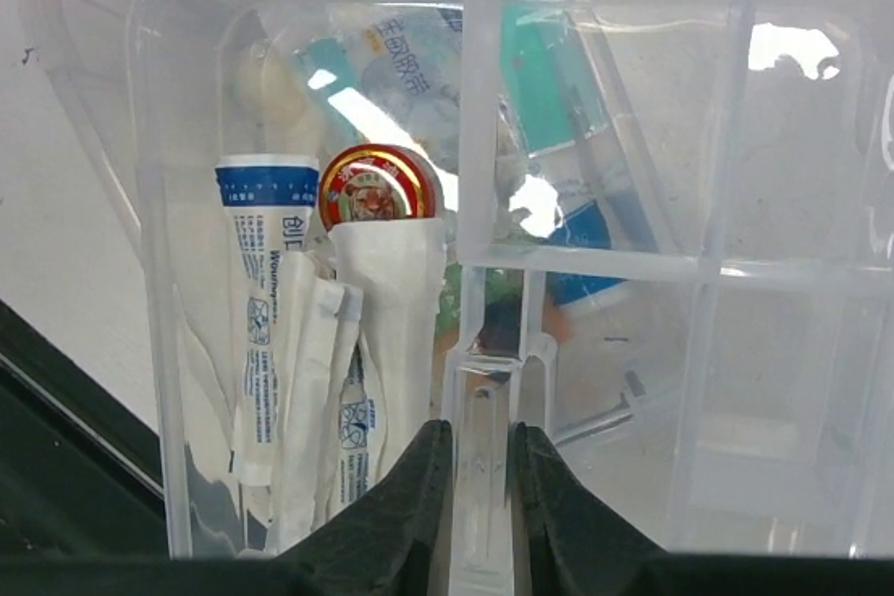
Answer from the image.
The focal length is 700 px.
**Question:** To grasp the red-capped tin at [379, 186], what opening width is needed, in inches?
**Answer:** approximately 0.7 in

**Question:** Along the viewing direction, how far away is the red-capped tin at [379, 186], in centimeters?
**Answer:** approximately 15.4 cm

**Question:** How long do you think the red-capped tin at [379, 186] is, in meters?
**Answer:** approximately 0.026 m

